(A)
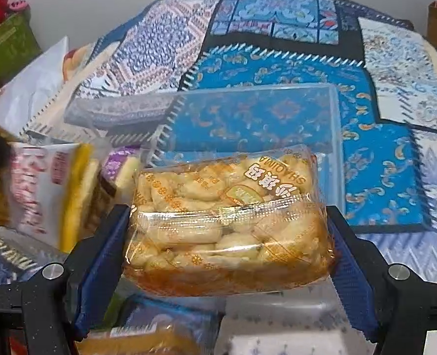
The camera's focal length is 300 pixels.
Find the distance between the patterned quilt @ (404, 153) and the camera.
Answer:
236 millimetres
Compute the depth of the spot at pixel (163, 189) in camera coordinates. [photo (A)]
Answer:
117 millimetres
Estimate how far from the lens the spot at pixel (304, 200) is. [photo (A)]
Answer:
103 millimetres
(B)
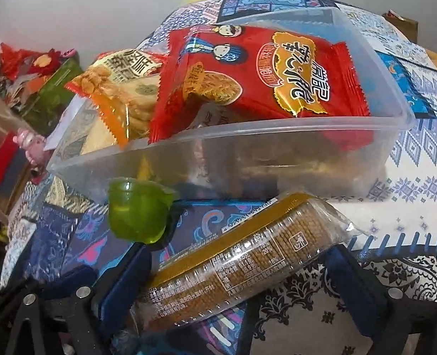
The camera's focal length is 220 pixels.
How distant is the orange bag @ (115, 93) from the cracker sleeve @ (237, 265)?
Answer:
123 millimetres
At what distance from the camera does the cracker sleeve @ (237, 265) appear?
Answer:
93 millimetres
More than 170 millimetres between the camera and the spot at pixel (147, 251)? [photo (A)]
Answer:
No
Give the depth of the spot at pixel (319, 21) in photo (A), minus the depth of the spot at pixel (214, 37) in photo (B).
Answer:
288 millimetres
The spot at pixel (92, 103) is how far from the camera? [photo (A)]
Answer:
399 millimetres
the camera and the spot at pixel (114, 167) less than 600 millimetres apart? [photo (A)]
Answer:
Yes
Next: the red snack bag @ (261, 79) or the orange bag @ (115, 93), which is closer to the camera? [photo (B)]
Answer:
The red snack bag
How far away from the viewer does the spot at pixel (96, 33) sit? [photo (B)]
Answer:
1098 millimetres
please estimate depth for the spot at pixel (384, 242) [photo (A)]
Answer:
196 millimetres
